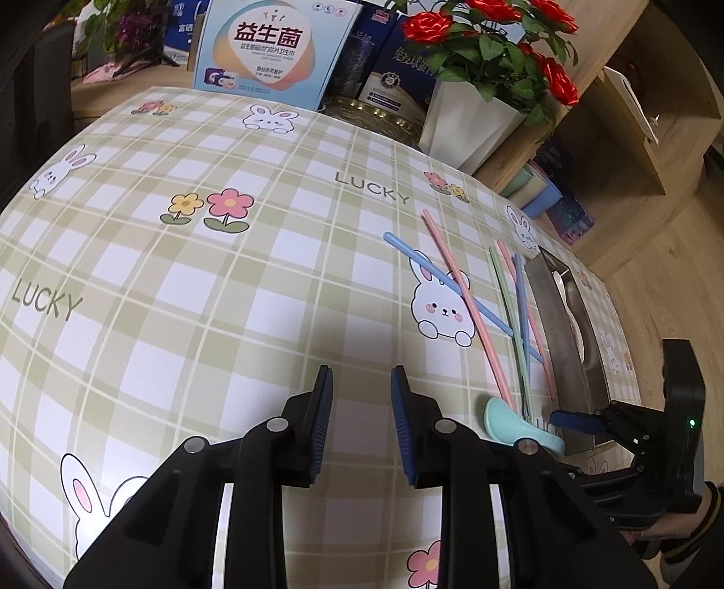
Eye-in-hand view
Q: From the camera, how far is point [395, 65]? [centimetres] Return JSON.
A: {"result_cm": 46.5}
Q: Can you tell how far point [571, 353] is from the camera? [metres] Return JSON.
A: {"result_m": 0.244}
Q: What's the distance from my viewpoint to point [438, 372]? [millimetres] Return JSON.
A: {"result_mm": 202}
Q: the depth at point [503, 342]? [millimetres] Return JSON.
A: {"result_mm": 251}
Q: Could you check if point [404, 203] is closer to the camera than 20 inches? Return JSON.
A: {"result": true}
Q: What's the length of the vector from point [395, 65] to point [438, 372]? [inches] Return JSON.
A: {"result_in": 25.5}
